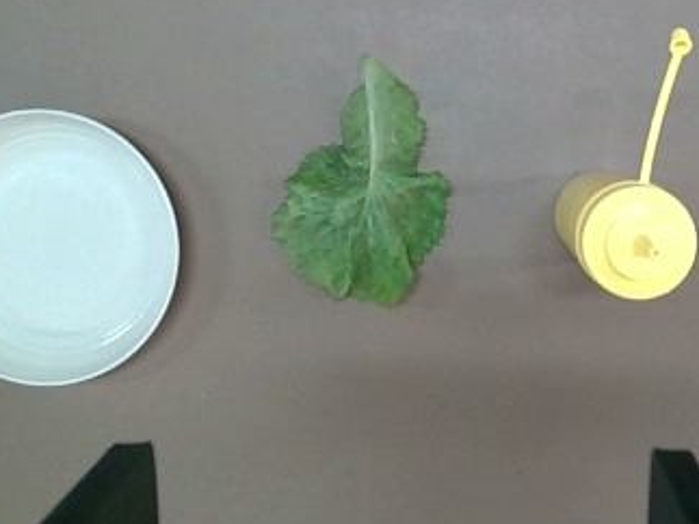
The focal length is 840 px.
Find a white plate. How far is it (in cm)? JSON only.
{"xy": [40, 215], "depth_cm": 61.0}
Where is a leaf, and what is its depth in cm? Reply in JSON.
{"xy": [358, 221], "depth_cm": 59.7}
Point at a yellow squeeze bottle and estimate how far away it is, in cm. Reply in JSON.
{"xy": [630, 237], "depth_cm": 43.8}
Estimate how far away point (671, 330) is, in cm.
61.1
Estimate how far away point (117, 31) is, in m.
0.610
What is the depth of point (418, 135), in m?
0.601
